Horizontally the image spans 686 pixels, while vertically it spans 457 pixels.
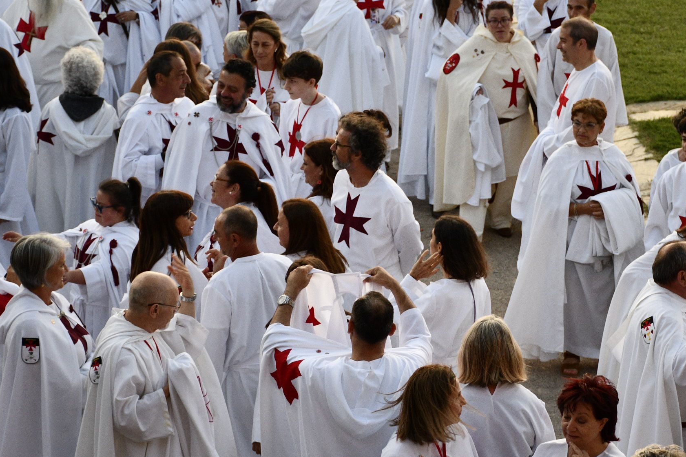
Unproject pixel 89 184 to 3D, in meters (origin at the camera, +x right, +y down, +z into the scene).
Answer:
(-1.99, -0.35, 18.42)

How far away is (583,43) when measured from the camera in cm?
1773

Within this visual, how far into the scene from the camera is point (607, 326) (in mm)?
14685

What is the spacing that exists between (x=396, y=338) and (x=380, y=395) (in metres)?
1.49

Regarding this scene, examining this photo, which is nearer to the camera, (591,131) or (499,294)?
(591,131)

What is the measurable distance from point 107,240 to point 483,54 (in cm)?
713

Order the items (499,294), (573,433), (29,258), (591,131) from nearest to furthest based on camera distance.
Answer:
(573,433) → (29,258) → (591,131) → (499,294)

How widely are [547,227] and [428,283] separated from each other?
10.5 feet

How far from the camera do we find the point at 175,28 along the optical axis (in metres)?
18.7

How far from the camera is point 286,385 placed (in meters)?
10.9

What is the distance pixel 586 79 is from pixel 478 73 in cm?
216

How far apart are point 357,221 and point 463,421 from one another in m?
4.07

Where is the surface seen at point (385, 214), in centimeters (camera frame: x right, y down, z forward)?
(26, -8, 1410)

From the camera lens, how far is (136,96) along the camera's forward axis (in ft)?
61.5

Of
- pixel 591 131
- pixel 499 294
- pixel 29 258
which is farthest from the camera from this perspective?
pixel 499 294

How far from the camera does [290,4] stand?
22699mm

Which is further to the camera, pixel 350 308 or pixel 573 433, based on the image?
pixel 350 308

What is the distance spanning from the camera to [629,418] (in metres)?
12.1

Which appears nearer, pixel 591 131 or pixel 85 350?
pixel 85 350

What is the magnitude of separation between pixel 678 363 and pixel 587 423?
1663mm

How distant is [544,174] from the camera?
54.9 feet

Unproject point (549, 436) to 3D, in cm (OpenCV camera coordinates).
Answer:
(93, 93, 1046)

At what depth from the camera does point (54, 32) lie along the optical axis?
2031 cm
